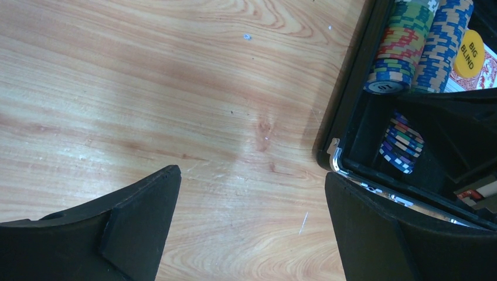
**From fingertips to the yellow dealer button, what's the distance? Give it in metres. Format: JSON**
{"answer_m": 0.274}

